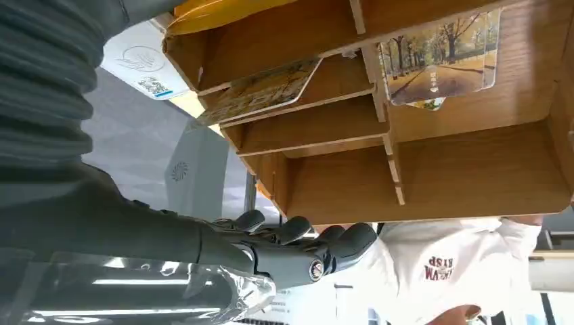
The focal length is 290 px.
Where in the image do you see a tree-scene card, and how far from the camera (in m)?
(440,57), 0.172 m

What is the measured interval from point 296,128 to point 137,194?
405.7 centimetres

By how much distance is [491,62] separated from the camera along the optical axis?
0.553 ft

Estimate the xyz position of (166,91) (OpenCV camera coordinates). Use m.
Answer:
(-0.108, -0.066, 0.261)

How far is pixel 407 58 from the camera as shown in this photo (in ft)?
0.580

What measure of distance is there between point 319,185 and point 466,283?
0.736 meters

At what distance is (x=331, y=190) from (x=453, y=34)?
0.446 feet

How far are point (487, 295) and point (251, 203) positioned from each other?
1167 mm

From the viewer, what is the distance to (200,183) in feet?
4.285

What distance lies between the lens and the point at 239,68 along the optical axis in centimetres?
16.3

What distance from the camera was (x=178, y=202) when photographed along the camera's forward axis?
1290 millimetres

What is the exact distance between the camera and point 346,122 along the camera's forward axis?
17.6 cm

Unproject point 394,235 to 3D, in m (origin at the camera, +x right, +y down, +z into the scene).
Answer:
(0.305, 0.202, 0.829)

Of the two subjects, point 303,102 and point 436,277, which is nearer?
point 303,102

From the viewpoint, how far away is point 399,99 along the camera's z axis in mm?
197

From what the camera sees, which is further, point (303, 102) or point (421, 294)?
point (421, 294)

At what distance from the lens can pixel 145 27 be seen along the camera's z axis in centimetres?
19.5

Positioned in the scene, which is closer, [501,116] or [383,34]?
[383,34]
